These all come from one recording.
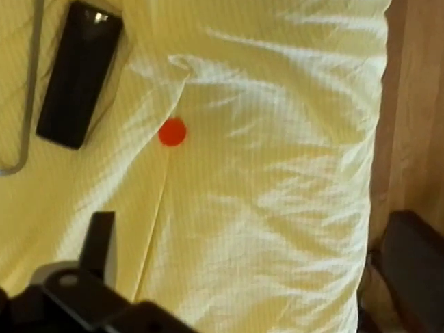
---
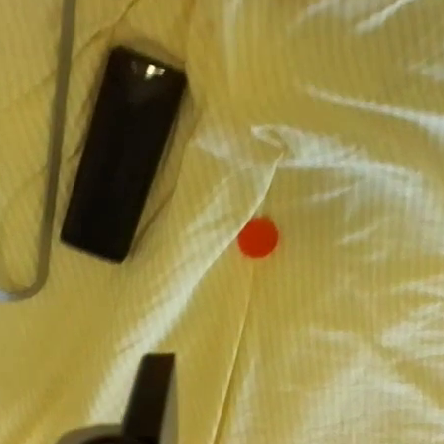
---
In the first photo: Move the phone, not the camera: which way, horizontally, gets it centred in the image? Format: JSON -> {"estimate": "right"}
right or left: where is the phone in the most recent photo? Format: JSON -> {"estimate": "left"}
